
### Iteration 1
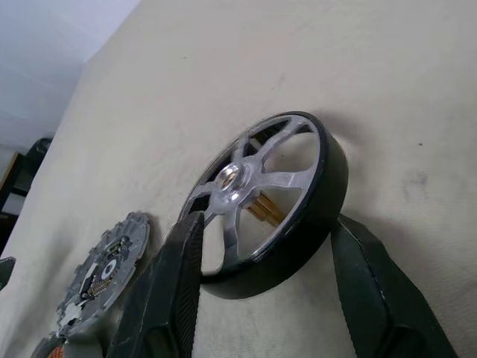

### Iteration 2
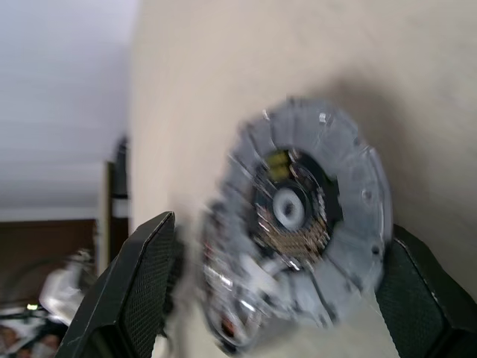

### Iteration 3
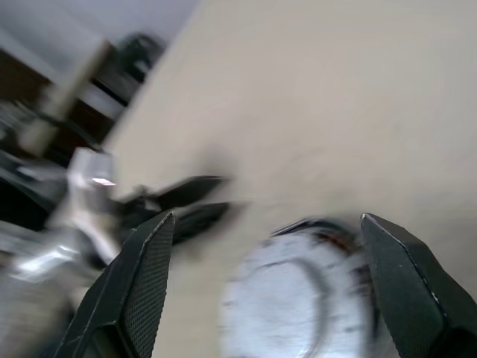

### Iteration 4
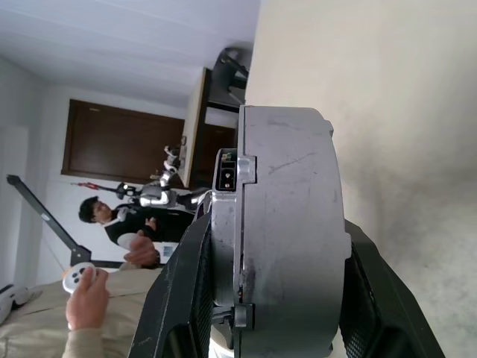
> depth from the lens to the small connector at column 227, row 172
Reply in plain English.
About 90mm from the camera.
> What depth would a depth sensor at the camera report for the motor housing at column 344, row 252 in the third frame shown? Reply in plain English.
132mm from the camera.
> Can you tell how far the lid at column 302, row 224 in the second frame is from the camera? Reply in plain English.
It's 105mm away.
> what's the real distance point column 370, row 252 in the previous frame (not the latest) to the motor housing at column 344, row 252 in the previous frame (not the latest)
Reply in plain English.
37mm
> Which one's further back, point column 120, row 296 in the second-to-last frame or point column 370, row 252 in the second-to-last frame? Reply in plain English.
Point column 370, row 252 in the second-to-last frame, I'd say.
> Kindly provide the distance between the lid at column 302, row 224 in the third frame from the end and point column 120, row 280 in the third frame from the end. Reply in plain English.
Roughly 63mm.
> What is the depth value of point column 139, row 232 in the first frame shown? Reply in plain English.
It's about 199mm away.
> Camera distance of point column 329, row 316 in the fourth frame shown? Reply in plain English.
It's about 68mm away.
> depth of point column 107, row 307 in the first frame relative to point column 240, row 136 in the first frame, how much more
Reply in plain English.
Something like 50mm.
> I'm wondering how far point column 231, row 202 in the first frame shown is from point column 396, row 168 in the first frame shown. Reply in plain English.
Just about 60mm.
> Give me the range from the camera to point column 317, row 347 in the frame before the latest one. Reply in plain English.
Point column 317, row 347 in the frame before the latest one sits about 117mm away.
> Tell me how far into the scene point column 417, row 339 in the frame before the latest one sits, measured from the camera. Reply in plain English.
Close to 70mm.
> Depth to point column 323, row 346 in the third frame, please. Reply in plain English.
116mm.
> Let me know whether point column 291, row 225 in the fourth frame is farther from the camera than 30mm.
yes
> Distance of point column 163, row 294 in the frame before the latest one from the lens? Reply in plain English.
Roughly 88mm.
